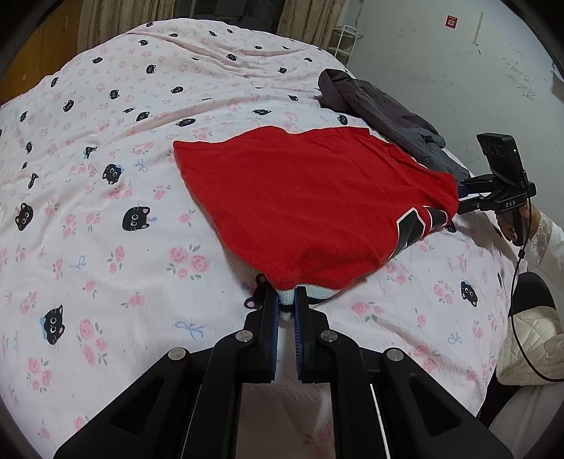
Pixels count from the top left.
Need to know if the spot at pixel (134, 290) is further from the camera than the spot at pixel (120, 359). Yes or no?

Yes.

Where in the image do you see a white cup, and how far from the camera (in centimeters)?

I can't find the white cup in this picture.

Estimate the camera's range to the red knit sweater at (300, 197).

17 cm.

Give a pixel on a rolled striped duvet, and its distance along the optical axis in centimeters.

There isn't a rolled striped duvet in this view.

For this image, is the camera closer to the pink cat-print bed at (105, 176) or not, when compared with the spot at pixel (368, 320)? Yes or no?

No.

